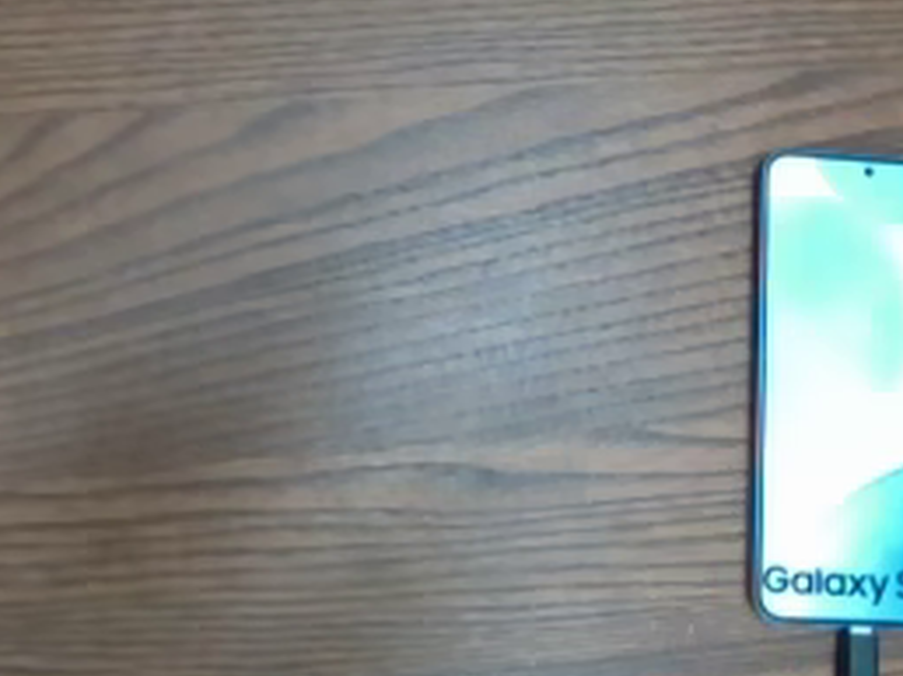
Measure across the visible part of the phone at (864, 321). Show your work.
Physical size ~ 15.6 cm
Edges: (864, 159), (864, 621)
Size in pixels = 621 - 159 = 462 px
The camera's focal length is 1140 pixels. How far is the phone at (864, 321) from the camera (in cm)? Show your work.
Depth = focal length * physical size / size in pixels = 1140 * 15.6 / 462 = 38.5 cm
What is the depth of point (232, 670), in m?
0.36
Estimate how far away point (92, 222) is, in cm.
37.6
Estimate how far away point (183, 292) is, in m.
0.38
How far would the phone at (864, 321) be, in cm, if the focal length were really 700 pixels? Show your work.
Depth = focal length * physical size / size in pixels = 700 * 15.6 / 462 = 23.6 cm
